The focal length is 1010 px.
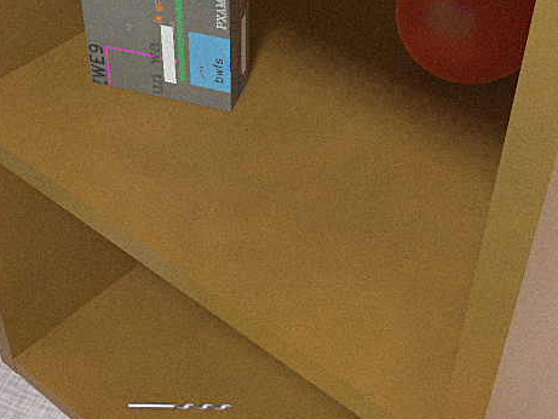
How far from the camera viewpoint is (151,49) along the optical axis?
472 millimetres

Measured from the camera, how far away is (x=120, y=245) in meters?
0.436

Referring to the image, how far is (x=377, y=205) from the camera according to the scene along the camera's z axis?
0.440 m

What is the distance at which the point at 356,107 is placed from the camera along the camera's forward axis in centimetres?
48.9

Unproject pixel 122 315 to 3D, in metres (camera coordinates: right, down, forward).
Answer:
(-0.100, 0.068, 0.645)

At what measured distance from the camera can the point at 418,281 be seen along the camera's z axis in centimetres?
40.8

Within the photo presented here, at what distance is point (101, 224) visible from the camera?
43.8 cm

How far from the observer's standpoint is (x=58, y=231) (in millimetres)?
594

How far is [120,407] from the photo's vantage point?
595 mm

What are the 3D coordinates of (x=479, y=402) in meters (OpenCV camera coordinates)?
(0.064, 0.061, 0.323)

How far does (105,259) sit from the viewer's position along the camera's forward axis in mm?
644
